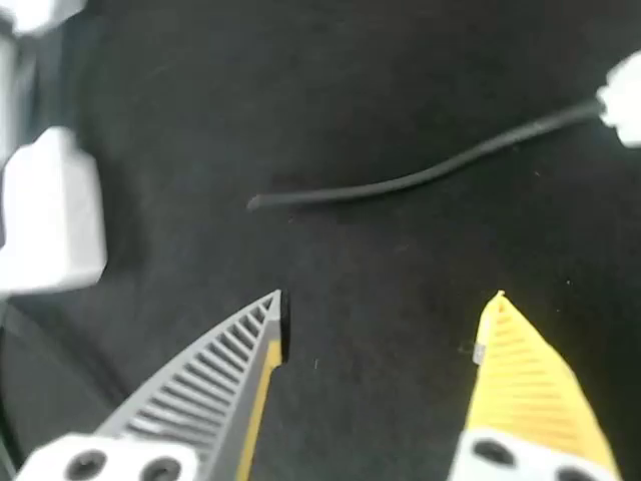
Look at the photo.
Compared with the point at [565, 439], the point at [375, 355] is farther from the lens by 10.5 cm.
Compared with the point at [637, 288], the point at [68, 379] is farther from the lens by 3.0 cm.
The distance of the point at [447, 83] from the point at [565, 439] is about 13.9 cm.
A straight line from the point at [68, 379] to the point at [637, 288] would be 23.1 cm long.
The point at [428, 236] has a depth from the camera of 17.8 cm.
